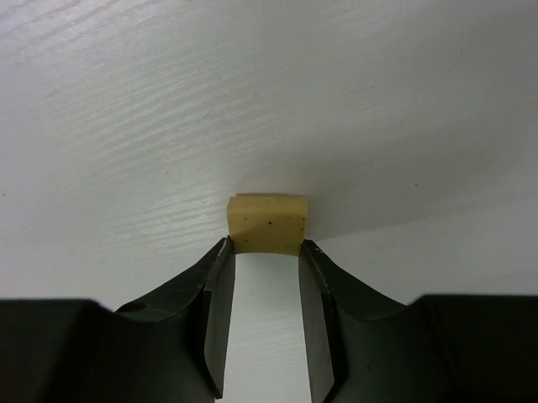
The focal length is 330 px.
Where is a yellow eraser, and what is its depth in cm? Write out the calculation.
Location: (266, 222)
Endpoints: (228, 222), (305, 226)
Size in pixels = √((305 − 228)² + (226 − 222)²) = 77 px
True size ≈ 3.2 cm
Depth = focal length × true size ÷ size in pixels = 330 × 3.2 ÷ 77 = 13.7 cm
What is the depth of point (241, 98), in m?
0.125
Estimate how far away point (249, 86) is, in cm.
12.3
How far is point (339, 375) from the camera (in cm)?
6.7
